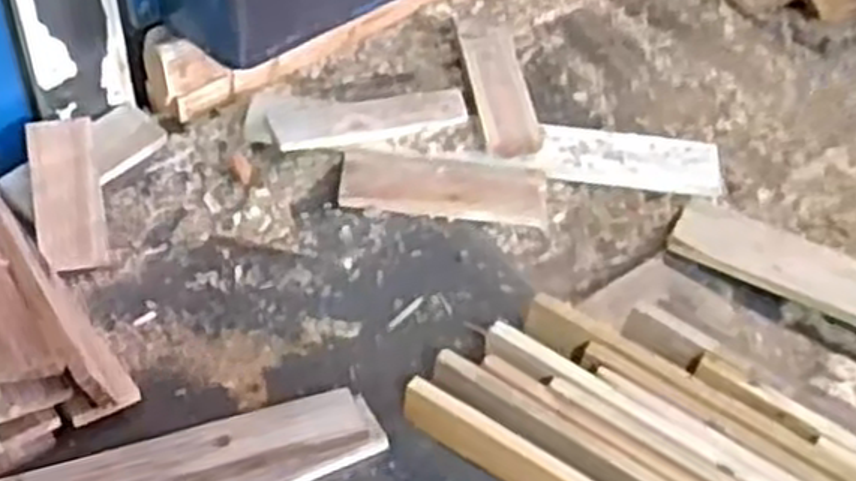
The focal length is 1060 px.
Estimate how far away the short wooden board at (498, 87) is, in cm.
118.0
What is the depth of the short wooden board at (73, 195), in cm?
108.6
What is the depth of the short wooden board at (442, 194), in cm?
108.1
